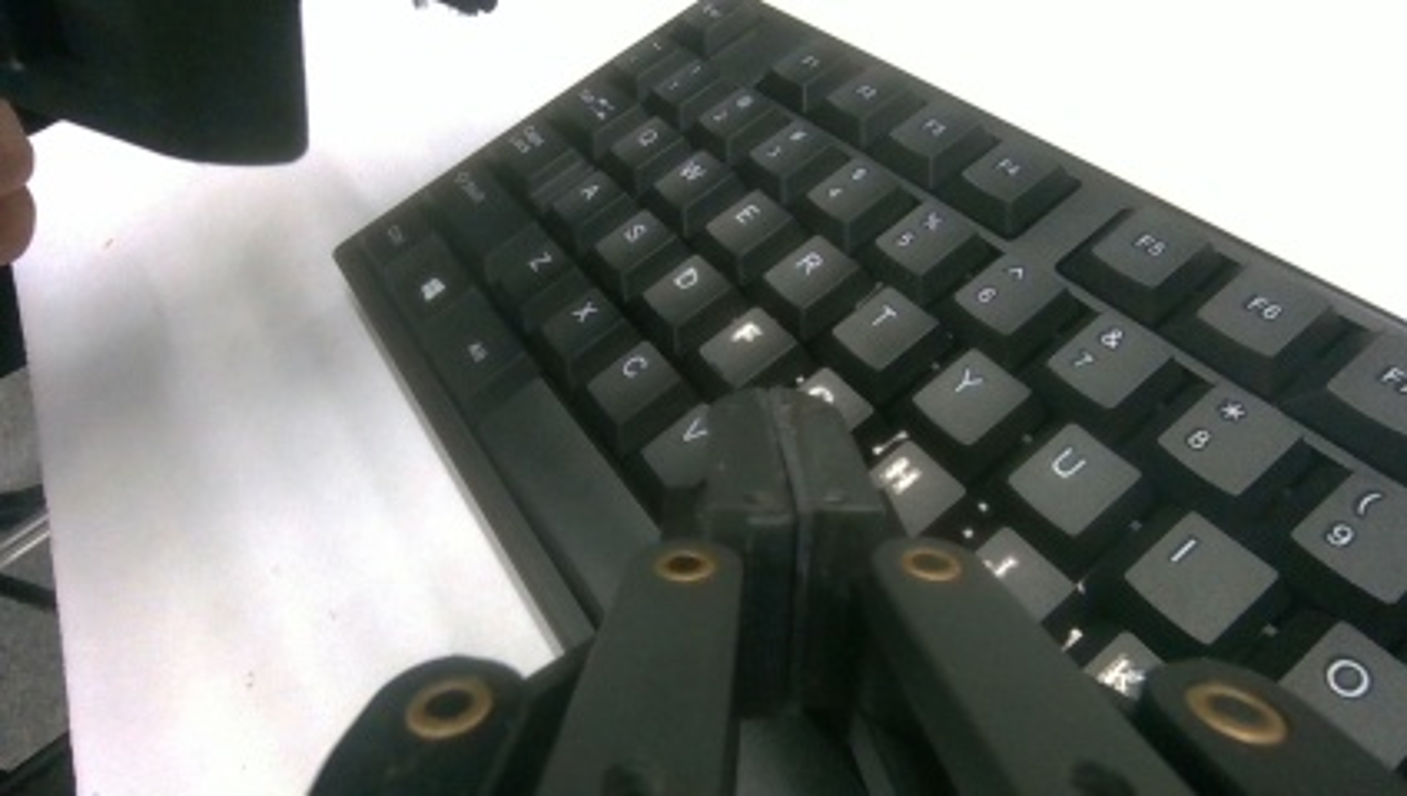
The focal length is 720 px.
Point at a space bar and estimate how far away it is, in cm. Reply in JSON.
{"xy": [592, 525], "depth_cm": 11.9}
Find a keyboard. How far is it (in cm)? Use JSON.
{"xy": [754, 220], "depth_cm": 14.3}
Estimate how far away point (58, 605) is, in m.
0.156
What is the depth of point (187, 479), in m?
0.167
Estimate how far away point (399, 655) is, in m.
0.133
